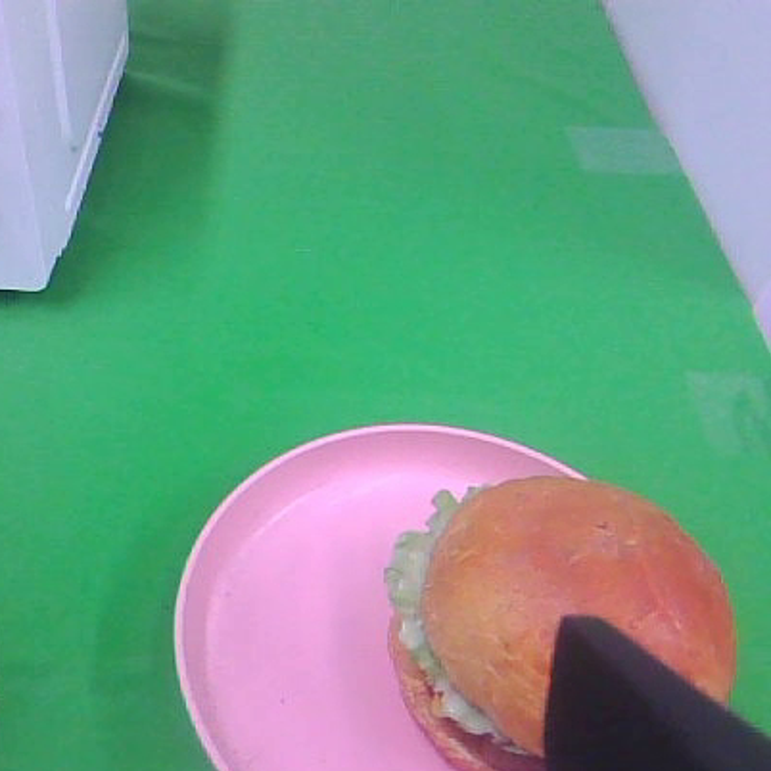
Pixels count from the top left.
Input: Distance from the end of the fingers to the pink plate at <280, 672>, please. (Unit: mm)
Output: approx. 269mm
